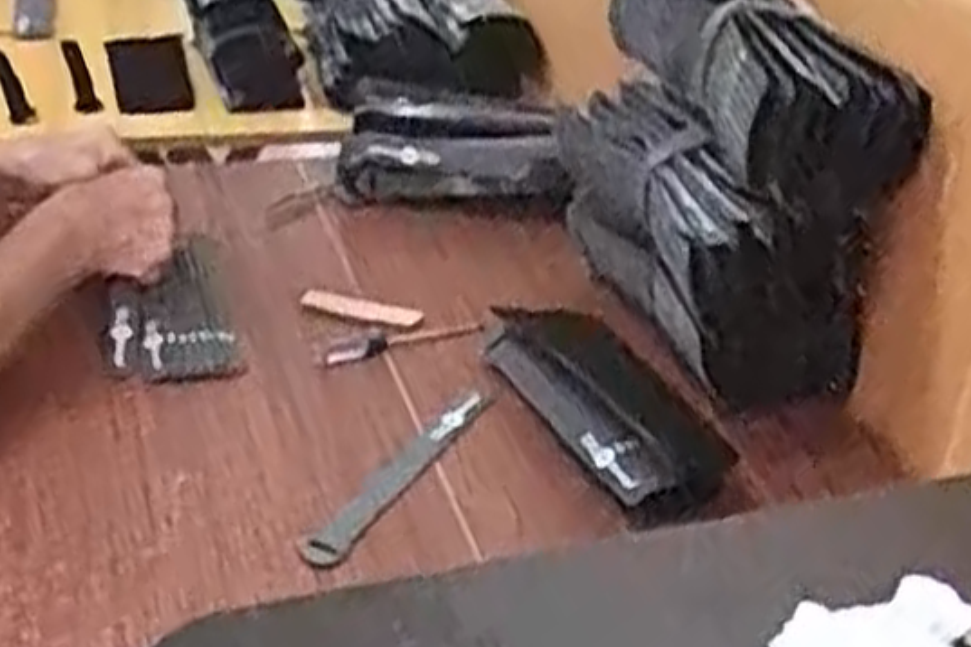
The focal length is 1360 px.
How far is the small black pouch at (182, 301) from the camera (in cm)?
91.9
